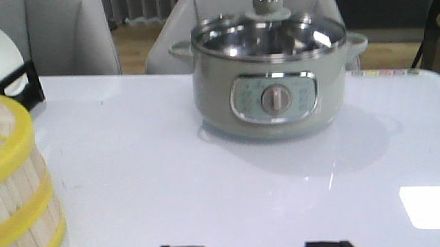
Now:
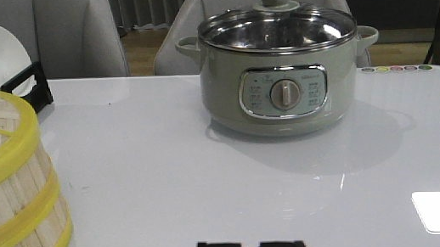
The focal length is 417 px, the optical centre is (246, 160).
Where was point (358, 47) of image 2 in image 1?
[347, 54]
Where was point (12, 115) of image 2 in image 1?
[7, 120]
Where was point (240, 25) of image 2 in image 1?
[232, 31]
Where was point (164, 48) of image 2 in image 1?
[156, 48]
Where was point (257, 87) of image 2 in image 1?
[249, 93]
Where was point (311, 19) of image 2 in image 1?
[302, 27]
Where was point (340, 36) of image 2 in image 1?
[330, 44]
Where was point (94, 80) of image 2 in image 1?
[87, 79]
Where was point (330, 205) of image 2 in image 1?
[318, 208]
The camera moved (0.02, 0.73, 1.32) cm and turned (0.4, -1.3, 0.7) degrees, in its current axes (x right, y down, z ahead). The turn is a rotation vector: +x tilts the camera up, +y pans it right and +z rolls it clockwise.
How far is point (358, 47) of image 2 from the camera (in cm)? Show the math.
Same point in image 1: (347, 54)
Lens distortion: small
Corrected for the turn = (347, 54) rotated by (-0.4, 1.3, -0.7) degrees = (356, 55)
Parallax in y = 55 − 47 = 8 px, too small to triangulate
Depth ≈ 60.8 cm
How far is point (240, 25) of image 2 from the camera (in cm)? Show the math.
Same point in image 1: (232, 31)
Lens distortion: small
Corrected for the turn = (232, 31) rotated by (-0.4, 1.3, -0.7) degrees = (240, 34)
Parallax in y = 34 − 25 = 9 px, too small to triangulate
Depth ≈ 64.6 cm
